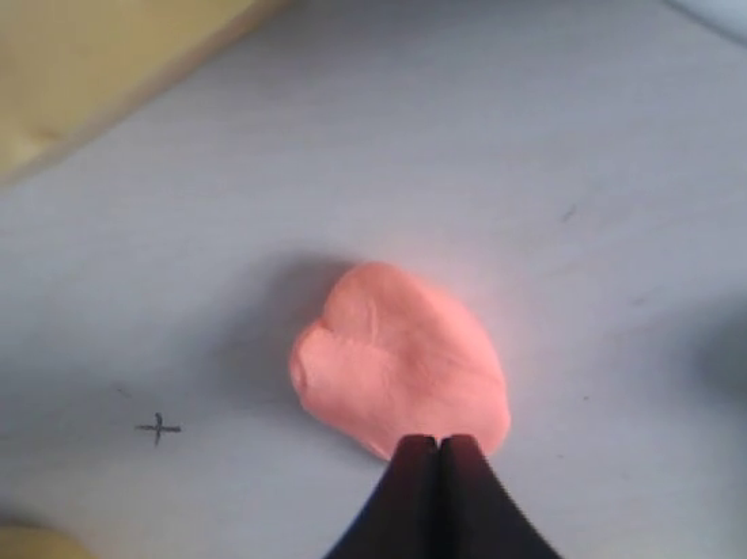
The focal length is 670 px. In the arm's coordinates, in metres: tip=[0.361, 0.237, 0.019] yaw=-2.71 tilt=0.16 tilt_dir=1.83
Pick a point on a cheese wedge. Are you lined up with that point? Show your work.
Cheese wedge: at (83, 61)
Spot straight below the gripper: (441, 415)
Offset right in the image ≈ -0.054 m
Offset up in the image ≈ 0.069 m
Image right, in the arm's axes = (cos(yaw), sin(yaw)) = (cos(-2.71), sin(-2.71)) = (-0.908, -0.418)
Image up, in the arm's axes = (-sin(yaw), cos(yaw)) = (0.418, -0.908)
Move = offset right × image right + offset up × image up = -0.054 × (-0.908, -0.418) + 0.069 × (0.418, -0.908) = (0.078, -0.040) m
New position = tip + move = (0.361, 0.237) + (0.078, -0.040) = (0.439, 0.197) m
Distance to move = √(0.078² + (-0.040)²) = 0.088 m
Lined up (within 0.02 m)? 0.088 ≥ 0.02, so no
